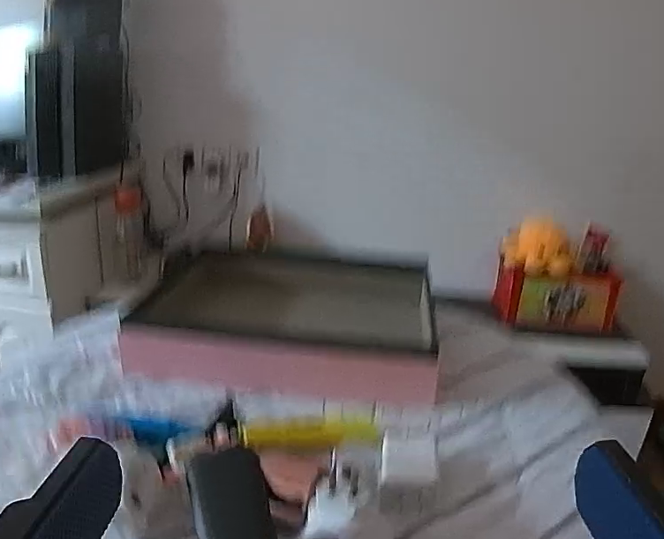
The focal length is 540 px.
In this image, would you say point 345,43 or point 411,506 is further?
point 345,43

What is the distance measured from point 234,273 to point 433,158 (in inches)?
38.67

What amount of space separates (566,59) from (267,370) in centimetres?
136.5

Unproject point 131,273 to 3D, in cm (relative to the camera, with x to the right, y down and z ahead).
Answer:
(-55.1, 0.7, 142.8)

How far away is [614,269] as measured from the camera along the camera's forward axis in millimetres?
1523

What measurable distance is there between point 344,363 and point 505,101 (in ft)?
4.06

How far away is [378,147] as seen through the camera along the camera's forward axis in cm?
151.4

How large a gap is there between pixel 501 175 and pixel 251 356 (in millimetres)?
1235

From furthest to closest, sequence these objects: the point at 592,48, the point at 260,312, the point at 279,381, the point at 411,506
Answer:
the point at 592,48
the point at 260,312
the point at 279,381
the point at 411,506

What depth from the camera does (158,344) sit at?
1.475ft

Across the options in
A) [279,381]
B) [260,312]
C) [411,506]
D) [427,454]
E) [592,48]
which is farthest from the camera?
[592,48]

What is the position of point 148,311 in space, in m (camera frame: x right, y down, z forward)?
(-0.180, 0.041, 0.513)

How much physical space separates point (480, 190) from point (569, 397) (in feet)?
3.72

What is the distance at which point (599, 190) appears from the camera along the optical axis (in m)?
1.47

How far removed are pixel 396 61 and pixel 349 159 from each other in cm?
31.3

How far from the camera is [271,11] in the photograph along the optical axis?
143.7cm

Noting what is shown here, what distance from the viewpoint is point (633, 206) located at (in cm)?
146.2

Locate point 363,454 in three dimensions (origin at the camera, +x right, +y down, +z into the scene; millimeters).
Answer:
(22, 132, 374)

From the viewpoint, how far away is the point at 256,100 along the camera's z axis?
151.4 cm

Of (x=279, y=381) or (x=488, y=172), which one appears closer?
(x=279, y=381)

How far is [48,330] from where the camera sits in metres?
1.20

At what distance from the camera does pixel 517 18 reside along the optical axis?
4.475ft

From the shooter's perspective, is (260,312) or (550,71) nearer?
(260,312)
